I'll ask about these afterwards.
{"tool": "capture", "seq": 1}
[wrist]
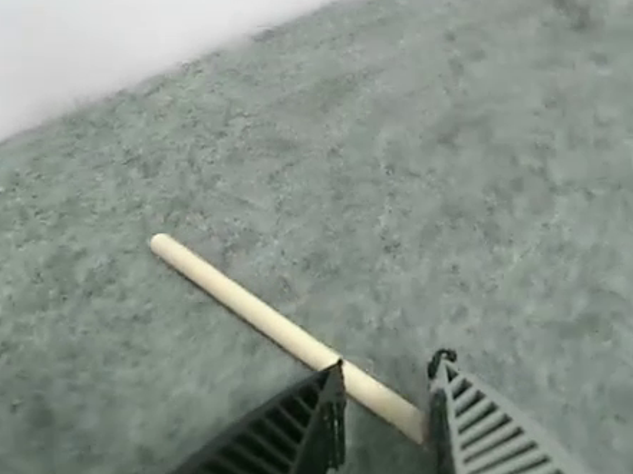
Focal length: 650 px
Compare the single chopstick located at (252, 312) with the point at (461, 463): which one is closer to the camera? the point at (461, 463)
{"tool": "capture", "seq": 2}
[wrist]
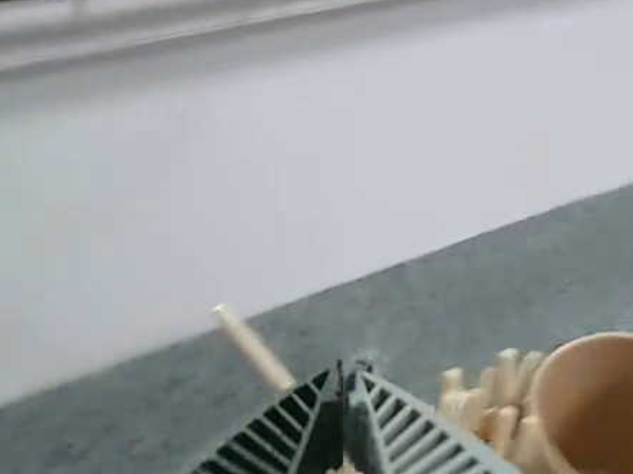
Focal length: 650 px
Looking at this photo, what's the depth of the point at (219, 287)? 51.2 cm
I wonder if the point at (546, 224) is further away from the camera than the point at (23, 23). yep
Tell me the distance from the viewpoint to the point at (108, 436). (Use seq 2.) 45.8 cm
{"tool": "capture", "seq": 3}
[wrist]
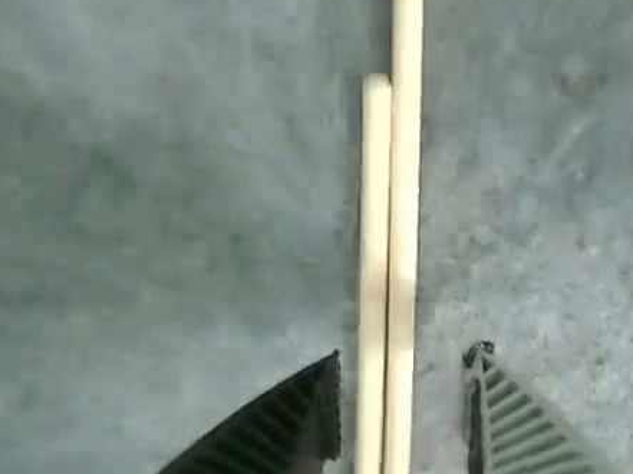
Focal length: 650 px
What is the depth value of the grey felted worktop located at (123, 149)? 14.5 cm
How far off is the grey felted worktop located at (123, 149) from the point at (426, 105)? 6.6 cm
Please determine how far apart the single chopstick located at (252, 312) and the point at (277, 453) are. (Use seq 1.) 5.4 cm
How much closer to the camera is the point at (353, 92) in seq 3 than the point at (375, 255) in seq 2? 42.9 cm
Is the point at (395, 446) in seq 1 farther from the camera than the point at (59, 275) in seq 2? nope
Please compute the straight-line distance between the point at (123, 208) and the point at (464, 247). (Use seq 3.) 7.5 cm
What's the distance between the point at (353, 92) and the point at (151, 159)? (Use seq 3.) 4.6 cm
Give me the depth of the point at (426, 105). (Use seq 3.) 13.1 cm
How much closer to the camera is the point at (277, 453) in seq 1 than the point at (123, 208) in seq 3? 4.5 cm
